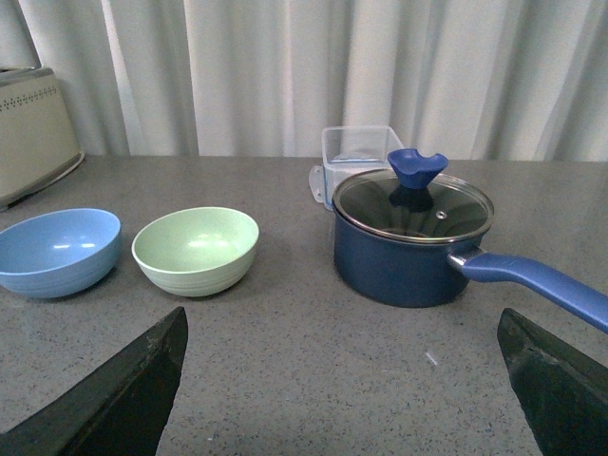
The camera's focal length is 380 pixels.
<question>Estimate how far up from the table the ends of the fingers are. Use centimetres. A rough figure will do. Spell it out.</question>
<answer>Twenty centimetres</answer>
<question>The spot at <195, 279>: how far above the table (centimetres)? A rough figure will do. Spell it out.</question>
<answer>Five centimetres</answer>
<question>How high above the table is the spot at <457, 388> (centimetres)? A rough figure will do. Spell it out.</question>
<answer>Zero centimetres</answer>
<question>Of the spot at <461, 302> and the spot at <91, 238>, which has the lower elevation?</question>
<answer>The spot at <461, 302></answer>
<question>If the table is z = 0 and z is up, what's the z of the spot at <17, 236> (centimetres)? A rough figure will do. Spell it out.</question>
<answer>Five centimetres</answer>
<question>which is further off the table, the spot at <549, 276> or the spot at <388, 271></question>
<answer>The spot at <549, 276></answer>
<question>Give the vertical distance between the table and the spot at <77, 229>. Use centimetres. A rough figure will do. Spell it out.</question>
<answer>Three centimetres</answer>
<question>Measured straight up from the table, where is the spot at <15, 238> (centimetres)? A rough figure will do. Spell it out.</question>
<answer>Five centimetres</answer>
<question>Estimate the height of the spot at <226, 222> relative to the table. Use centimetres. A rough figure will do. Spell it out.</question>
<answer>Four centimetres</answer>
